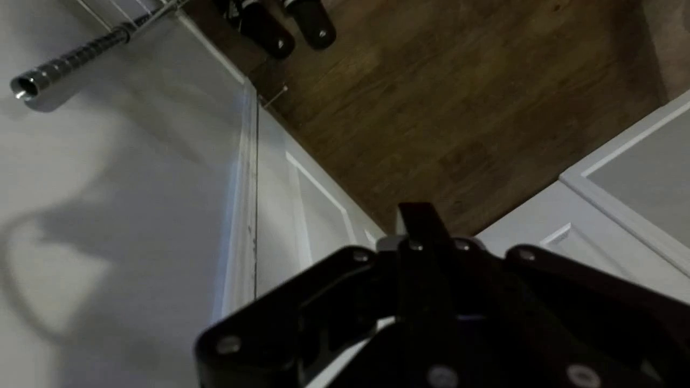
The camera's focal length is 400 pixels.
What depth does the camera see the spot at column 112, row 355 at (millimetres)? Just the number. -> 310
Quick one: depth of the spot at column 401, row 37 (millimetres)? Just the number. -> 1324
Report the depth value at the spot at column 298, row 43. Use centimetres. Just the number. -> 126.7
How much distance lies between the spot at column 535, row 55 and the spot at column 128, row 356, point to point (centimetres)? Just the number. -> 155.3
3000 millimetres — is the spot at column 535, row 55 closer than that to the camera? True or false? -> True.
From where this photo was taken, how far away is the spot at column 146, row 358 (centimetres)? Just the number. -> 33.2
